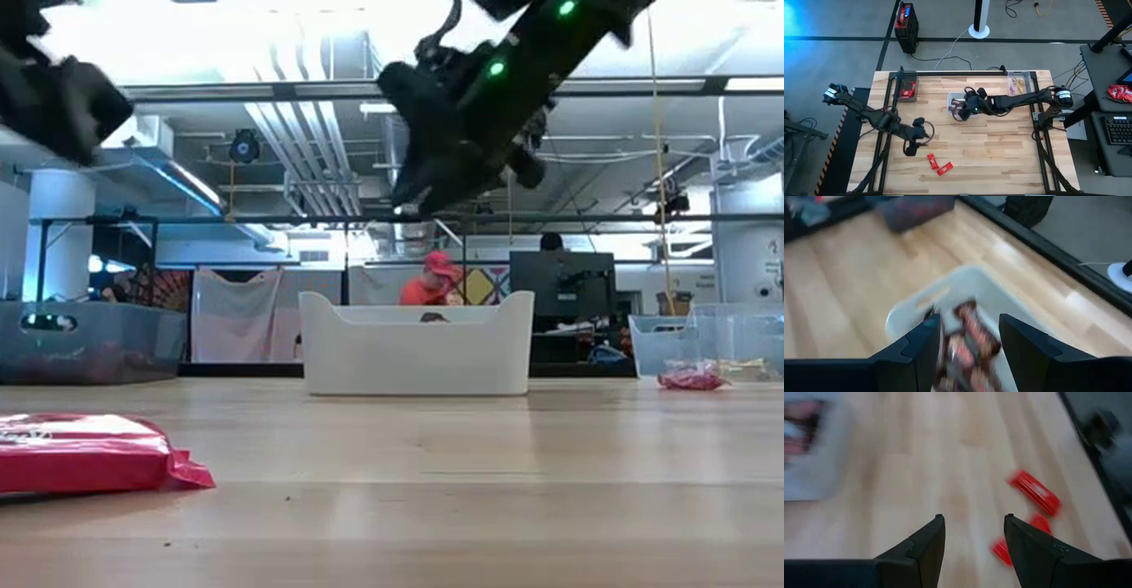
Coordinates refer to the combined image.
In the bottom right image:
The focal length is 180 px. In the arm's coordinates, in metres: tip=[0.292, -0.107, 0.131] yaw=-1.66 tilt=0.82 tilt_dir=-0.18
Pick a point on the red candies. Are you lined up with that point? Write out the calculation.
Red candies: at (1034, 493)
Where the gripper would land, going straight down: (956, 552)
Error right in the picture ≈ 0.115 m
Error up in the picture ≈ 0.085 m
Picture right, in the arm's axes = (cos(yaw), sin(yaw)) = (cos(-1.66), sin(-1.66)) = (-0.089, -0.996)
Picture up, in the arm's axes = (-sin(yaw), cos(yaw)) = (0.996, -0.089)
Move = error right × picture right + error up × picture up = 0.115 × (-0.089, -0.996) + 0.085 × (0.996, -0.089) = (0.074, -0.122) m
New position = tip + move = (0.292, -0.107) + (0.074, -0.122) = (0.366, -0.229) m
Length of the move = √(0.074² + (-0.122)²) = 0.143 m
Lined up (within 0.02 m)? 0.143 ≥ 0.02, so no
